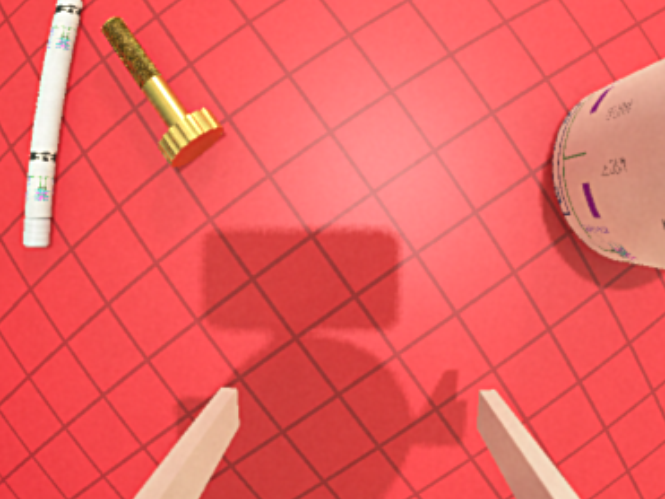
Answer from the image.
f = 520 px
What is the Euclidean distance between the marker @ x=51, y=115 and the surface at x=280, y=494? Give it in inches. Roughly is fine.
7 inches
Camera-to-bolt @ x=185, y=128 range? Give it in inches. Roughly is fine.
7 inches
What is the distance between the camera and the marker @ x=51, y=115? Give it in inches. Roughly is fine.
8 inches
